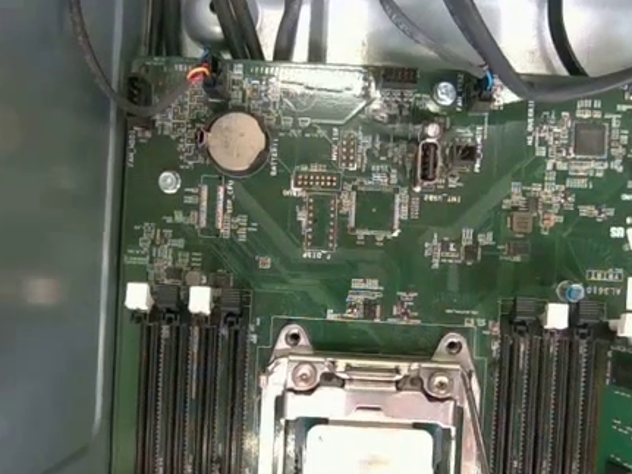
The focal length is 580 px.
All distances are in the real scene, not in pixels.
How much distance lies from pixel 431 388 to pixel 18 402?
12.3 cm

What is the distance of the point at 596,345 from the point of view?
190 mm

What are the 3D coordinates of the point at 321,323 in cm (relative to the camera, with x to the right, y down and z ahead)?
(0.2, 3.0, 20.2)

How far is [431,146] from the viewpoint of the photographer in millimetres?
193

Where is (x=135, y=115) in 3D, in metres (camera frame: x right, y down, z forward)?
(-0.058, -0.039, 0.193)

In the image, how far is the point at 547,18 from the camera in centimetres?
21.3

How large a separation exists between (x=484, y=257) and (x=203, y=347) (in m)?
0.103

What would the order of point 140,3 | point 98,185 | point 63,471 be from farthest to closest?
1. point 140,3
2. point 98,185
3. point 63,471

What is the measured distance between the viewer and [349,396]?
0.192 metres

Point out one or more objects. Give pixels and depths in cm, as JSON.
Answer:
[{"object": "lowered cpu cover", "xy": [367, 386], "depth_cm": 19.3}]

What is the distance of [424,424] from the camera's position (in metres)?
0.192

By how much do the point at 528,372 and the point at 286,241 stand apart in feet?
0.311

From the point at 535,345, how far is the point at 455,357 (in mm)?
27

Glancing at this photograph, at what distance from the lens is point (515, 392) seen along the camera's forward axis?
193 millimetres

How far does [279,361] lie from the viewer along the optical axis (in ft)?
0.647

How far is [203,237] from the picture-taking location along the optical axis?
0.678 feet

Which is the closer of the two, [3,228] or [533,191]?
[3,228]

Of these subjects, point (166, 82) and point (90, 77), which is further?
point (166, 82)
